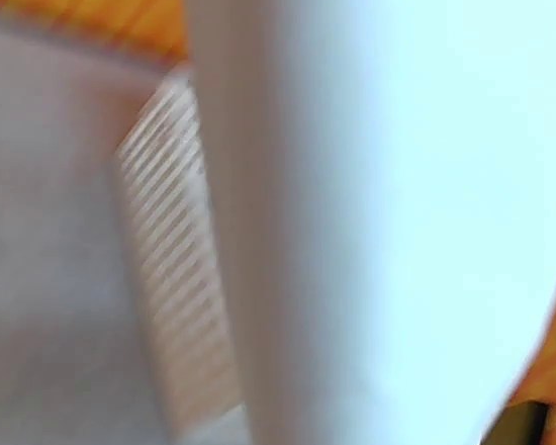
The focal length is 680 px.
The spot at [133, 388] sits 423 millimetres from the camera.
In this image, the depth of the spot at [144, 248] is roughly 485 millimetres.
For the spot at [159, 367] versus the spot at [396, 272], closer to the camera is the spot at [396, 272].
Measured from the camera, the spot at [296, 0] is 50 millimetres away.
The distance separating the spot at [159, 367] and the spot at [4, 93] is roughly 256 millimetres.
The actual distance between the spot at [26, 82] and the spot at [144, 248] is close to 188 millimetres.
